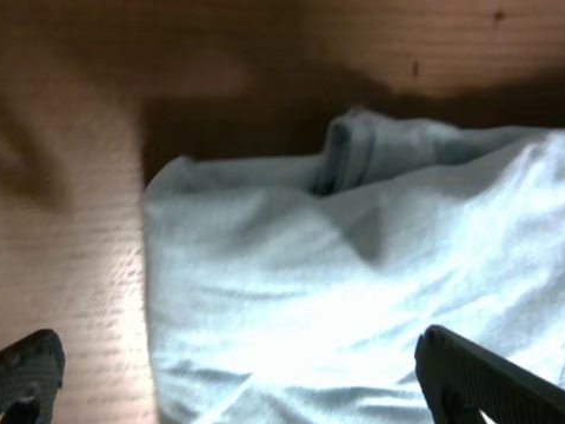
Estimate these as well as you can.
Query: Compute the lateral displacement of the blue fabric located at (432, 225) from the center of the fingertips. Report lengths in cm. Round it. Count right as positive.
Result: 7
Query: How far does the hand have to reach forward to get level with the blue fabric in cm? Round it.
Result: 5
